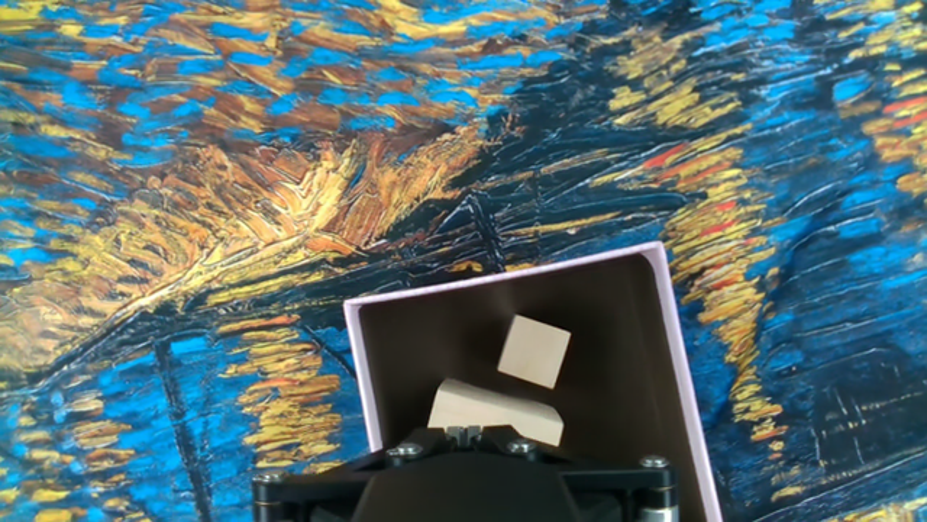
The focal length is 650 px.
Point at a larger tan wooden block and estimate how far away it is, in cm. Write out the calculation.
Pixel: (468, 405)
Edge pixels: (433, 402), (561, 420)
Span in pixels = √((561 − 433)² + (420 − 402)²) = 129 px
Actual span ≈ 6.1 cm
Depth = focal length × actual span / span in pixels = 650 × 6.1 / 129 = 30.7 cm
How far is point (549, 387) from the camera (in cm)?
35.7
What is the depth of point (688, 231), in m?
0.362
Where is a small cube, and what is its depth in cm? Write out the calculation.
Pixel: (536, 342)
Edge pixels: (506, 342), (561, 360)
Span in pixels = √((561 − 506)² + (360 − 342)²) = 58 px
Actual span ≈ 2.9 cm
Depth = focal length × actual span / span in pixels = 650 × 2.9 / 58 = 32.5 cm
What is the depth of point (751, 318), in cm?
34.8
